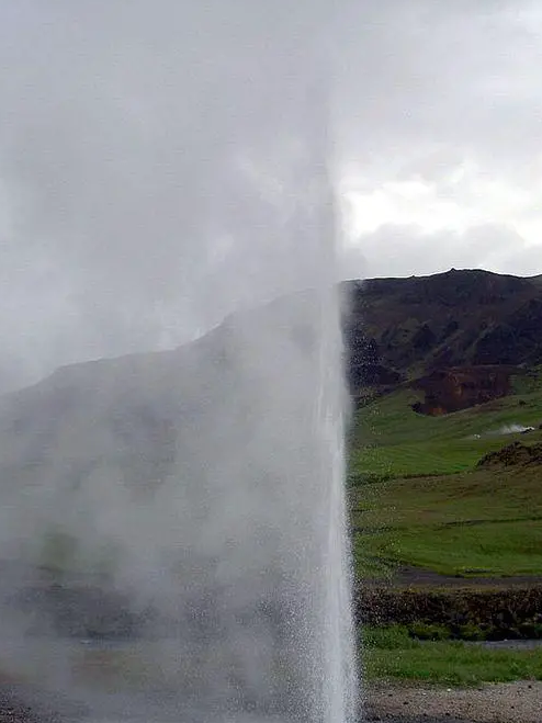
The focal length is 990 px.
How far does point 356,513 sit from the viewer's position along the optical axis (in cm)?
6931

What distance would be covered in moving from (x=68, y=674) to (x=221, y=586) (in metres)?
7.47

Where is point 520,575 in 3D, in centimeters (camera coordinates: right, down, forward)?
(1120, 959, 4510)

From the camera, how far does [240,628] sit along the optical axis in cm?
2851

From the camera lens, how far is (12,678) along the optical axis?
24646 millimetres

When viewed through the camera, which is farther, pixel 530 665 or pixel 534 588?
pixel 534 588

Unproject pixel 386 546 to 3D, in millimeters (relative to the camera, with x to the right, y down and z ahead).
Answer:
(6254, 10024, 54136)

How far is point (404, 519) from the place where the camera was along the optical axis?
218 ft

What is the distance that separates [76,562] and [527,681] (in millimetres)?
19450

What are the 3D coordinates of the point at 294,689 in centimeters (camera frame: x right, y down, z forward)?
(50, 709, 2176)

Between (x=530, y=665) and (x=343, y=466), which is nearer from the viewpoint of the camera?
(x=343, y=466)

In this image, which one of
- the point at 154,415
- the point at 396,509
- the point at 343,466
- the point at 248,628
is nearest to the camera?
the point at 343,466

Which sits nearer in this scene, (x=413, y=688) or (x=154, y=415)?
(x=413, y=688)

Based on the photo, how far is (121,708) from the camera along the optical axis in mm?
21126

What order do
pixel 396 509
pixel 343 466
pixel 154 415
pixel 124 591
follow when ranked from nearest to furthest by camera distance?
pixel 343 466 < pixel 124 591 < pixel 154 415 < pixel 396 509

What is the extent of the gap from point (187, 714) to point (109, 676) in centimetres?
522

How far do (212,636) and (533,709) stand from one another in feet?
33.8

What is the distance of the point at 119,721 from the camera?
65.0 ft

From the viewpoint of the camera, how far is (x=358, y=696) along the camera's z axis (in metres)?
19.8

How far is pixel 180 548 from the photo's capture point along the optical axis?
34.2 m

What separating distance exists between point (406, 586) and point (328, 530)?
2378cm

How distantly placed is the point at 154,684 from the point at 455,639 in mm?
13428

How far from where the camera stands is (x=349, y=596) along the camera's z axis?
18.9 m
